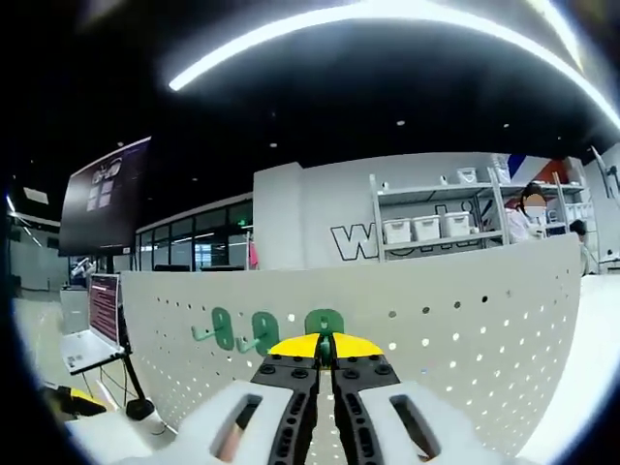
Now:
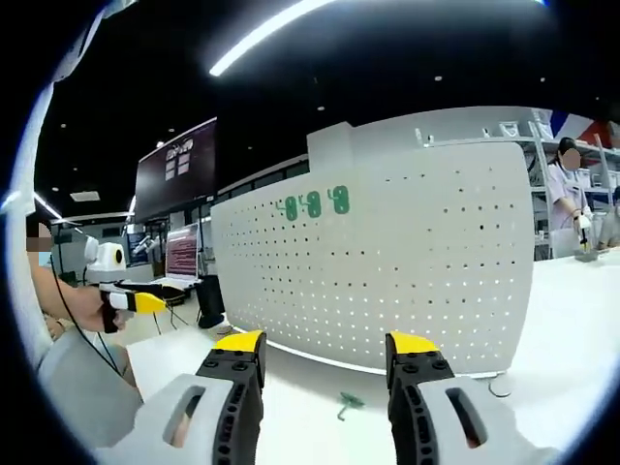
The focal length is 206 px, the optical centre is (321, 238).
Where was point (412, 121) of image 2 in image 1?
[367, 165]
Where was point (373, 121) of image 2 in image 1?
[325, 164]
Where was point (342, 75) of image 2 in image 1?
[303, 111]
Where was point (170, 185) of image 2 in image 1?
[91, 219]
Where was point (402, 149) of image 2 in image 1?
[353, 195]
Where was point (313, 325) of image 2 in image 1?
out of view
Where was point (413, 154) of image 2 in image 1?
[480, 260]
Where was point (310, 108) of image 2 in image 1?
[262, 144]
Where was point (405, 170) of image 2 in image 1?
[465, 291]
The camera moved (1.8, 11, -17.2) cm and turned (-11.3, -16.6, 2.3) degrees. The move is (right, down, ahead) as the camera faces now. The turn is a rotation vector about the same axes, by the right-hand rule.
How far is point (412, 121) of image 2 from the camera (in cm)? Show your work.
Match in image 1: (367, 165)
Lens distortion: too large to triangulate
Estimated depth: about 236.1 cm
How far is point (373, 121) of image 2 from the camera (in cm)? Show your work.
Match in image 1: (325, 164)
Lens distortion: too large to triangulate
Estimated depth: about 270.6 cm
